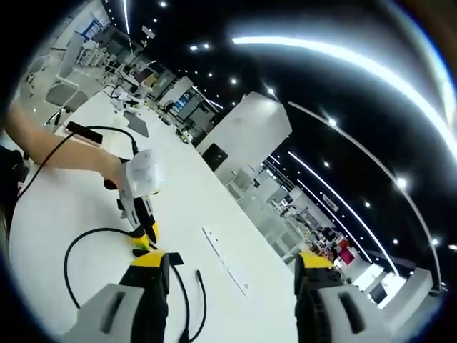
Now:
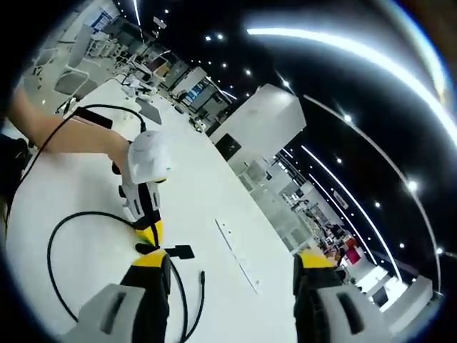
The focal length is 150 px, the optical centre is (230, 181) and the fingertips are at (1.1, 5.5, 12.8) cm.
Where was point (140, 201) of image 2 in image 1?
[135, 211]
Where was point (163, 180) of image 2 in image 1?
[157, 192]
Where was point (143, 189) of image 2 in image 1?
[138, 199]
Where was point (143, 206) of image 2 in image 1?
[139, 215]
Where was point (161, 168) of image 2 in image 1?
[156, 183]
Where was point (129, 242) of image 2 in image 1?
[127, 250]
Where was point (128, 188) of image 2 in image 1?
[125, 200]
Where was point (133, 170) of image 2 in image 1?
[133, 186]
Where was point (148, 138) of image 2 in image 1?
[145, 158]
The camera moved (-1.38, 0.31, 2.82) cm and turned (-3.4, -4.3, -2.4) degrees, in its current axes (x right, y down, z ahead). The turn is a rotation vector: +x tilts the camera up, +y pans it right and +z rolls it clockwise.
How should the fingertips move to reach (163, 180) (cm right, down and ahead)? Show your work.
Match in image 1: (157, 192)
Lens distortion: small
With the camera's turn undone = (157, 192) rotated by (3.4, 4.3, 2.4) degrees = (170, 180)
Shift in x = 170 - 163 = 7 px, too small to triangulate
Depth ≈ 21.8 cm
Right of the camera ≈ -10.5 cm
Down from the camera ≈ -0.2 cm
Offset = (right, down, depth) - fingertips = (-10.5, -0.2, 21.8) - (1.1, 5.5, 12.8) = (-11.6, -5.7, 9.0) cm
Would the fingertips close on that exact spot? no
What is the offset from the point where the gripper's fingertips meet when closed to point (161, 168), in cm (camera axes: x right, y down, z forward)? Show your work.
Match in image 1: (156, 183)
Lens distortion: small
With the camera's turn undone = (156, 183) rotated by (3.4, 4.3, 2.4) degrees = (170, 171)
Shift in x = 170 - 161 = 9 px, too small to triangulate
Depth ≈ 19.6 cm
Right of the camera ≈ -9.8 cm
Down from the camera ≈ -1.8 cm
Offset = (right, down, depth) - fingertips = (-9.8, -1.8, 19.6) - (1.1, 5.5, 12.8) = (-10.9, -7.3, 6.8) cm
Would the fingertips close on that exact spot? no
